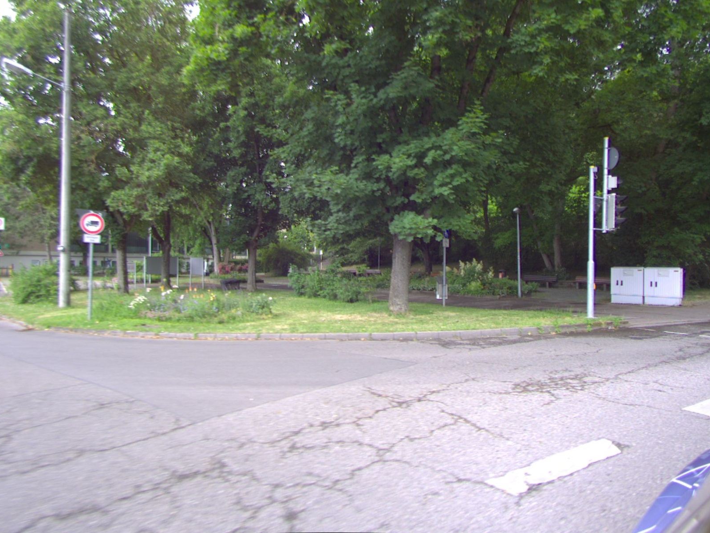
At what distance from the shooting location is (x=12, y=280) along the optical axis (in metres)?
17.6

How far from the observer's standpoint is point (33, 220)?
37.5 metres

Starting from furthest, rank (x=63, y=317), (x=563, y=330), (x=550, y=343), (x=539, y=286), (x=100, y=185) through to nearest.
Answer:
(x=539, y=286), (x=100, y=185), (x=63, y=317), (x=563, y=330), (x=550, y=343)

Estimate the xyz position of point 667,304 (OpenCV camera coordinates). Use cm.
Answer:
(1141, 132, 1676)

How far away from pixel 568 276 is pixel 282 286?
60.2ft

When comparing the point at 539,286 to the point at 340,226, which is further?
the point at 539,286

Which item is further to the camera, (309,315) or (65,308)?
(65,308)

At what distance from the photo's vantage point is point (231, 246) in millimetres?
23026

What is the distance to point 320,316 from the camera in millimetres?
13113

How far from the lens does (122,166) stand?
17.7 meters

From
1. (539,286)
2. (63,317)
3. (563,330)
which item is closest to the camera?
(563,330)

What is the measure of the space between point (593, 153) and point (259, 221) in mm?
23330

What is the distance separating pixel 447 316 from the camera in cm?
1238

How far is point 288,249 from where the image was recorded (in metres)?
47.4

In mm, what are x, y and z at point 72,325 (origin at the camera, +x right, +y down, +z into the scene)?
(-7620, 1532, 11526)

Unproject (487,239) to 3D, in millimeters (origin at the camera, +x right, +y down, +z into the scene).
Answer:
(11056, -2169, 37465)

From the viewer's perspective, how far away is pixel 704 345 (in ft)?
28.3

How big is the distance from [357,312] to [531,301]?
868 centimetres

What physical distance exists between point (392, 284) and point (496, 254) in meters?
25.1

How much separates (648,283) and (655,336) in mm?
9616

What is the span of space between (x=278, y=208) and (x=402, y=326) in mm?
14899

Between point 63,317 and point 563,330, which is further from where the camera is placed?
point 63,317

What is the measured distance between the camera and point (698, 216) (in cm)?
1806
